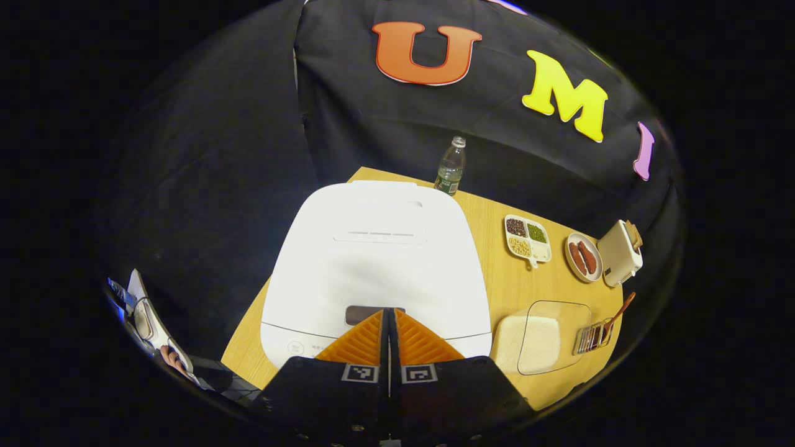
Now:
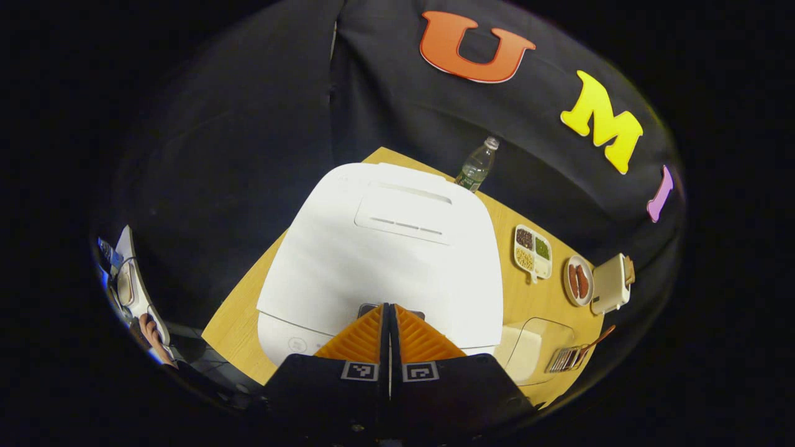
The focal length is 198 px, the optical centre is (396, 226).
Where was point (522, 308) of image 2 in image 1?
[529, 295]
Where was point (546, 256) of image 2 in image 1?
[543, 239]
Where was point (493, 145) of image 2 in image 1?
[460, 143]
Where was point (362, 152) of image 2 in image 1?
[344, 174]
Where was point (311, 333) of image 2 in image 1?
[308, 336]
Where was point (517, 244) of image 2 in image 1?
[509, 234]
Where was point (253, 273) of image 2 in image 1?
[257, 301]
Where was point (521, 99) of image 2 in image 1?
[480, 94]
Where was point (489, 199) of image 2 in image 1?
[472, 196]
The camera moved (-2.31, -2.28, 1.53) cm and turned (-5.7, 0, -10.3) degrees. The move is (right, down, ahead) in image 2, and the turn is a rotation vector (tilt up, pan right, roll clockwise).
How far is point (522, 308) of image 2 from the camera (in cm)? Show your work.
Same point in image 1: (529, 295)
Lens distortion: too large to triangulate
Estimated depth ≈ 34.3 cm
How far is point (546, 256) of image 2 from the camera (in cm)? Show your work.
Same point in image 1: (543, 239)
Lens distortion: too large to triangulate
Estimated depth ≈ 42.3 cm
